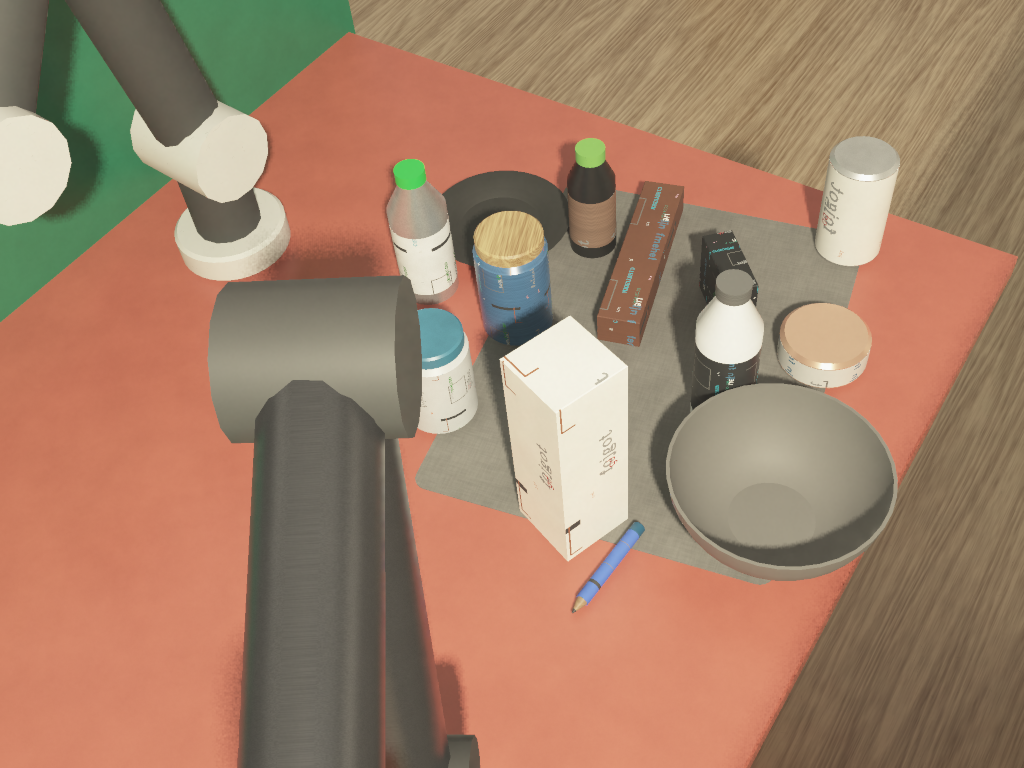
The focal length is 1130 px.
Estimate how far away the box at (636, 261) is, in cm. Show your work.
Physical span: about 4.7 cm
Edges: (619, 256), (663, 270)
Span in the image = sqrt((663 - 619)^2 + (270 - 256)^2) = 46 px
Distance from the camera = focal length * physical span / span in the image = 1130 * 4.7 / 46 = 115.5 cm
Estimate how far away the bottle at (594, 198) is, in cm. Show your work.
Physical span: about 4.8 cm
Edges: (568, 198), (615, 198)
Span in the image = 615 - 568 = 47 px
Distance from the camera = focal length * physical span / span in the image = 1130 * 4.8 / 47 = 115.4 cm
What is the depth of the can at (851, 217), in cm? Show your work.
Physical span: about 13.2 cm
Edges: (841, 265), (869, 137)
Span in the image = sqrt((869 - 841)^2 + (265 - 137)^2) = 131 px
Distance from the camera = focal length * physical span / span in the image = 1130 * 13.2 / 131 = 113.9 cm
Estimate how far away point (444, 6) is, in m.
2.730
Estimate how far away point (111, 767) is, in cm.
89.2
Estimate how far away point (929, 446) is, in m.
1.815
